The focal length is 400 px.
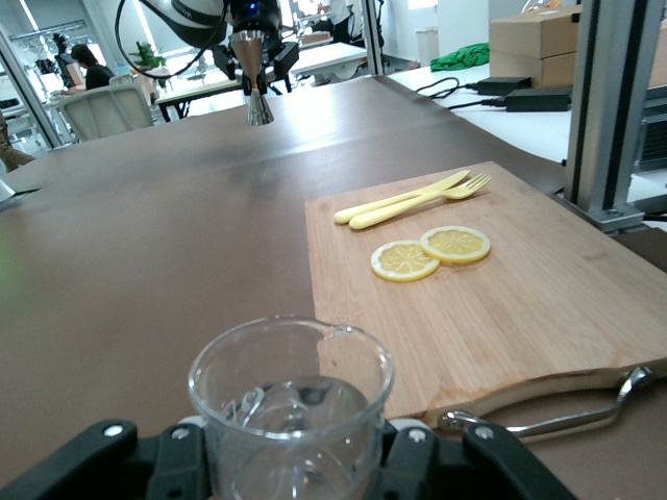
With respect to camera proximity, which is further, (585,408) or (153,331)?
(153,331)

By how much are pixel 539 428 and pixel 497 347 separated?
49mm

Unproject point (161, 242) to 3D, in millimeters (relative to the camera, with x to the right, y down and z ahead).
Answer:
(-226, -12, 520)

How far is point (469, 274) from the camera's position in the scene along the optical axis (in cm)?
30.9

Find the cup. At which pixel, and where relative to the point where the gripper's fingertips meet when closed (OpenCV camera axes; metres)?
(292, 401), offset (-0.005, -0.007, -0.022)

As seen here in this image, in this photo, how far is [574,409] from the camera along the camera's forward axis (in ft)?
0.694

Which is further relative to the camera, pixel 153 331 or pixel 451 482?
pixel 153 331

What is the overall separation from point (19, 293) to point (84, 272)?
75 millimetres

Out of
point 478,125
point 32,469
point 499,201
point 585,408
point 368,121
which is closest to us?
point 32,469

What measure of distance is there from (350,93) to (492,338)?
1091 millimetres

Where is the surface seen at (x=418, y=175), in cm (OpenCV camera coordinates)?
(11.1, -10.3, 54.5)

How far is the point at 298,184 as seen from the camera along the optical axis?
1.989 ft

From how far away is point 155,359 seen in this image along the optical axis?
0.321 metres

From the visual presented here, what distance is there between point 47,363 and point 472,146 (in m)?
0.579

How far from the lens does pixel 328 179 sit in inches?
23.58

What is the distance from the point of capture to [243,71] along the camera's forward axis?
597 millimetres

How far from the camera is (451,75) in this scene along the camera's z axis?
1.140m

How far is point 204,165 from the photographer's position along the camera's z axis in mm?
812
